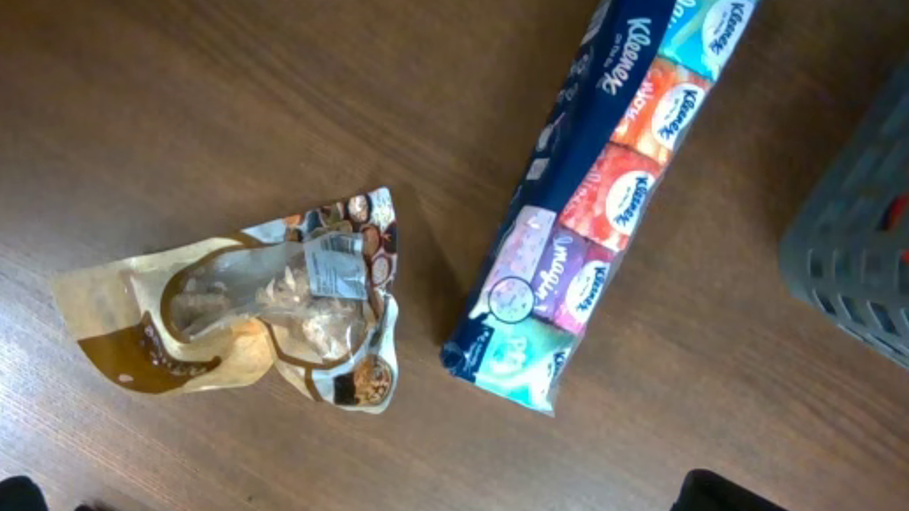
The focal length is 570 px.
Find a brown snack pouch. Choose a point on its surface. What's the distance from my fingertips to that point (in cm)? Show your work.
Where the fingertips would meet: pixel (380, 509), depth ≈ 9.5 cm
Brown snack pouch: pixel (265, 296), depth ≈ 35.7 cm
Forward = object depth - fingertip depth = 35.7 - 9.5 = 26.2 cm
Right of the fingertips ≈ -7.5 cm
Down from the fingertips ≈ -4.0 cm
Straight-line distance = √(forward² + right² + down²) = √(26.2² + (-7.5)² + (-4.0)²) = 27.5 cm
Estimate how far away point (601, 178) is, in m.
0.321
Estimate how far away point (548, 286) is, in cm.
32.7
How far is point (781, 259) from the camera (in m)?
0.378
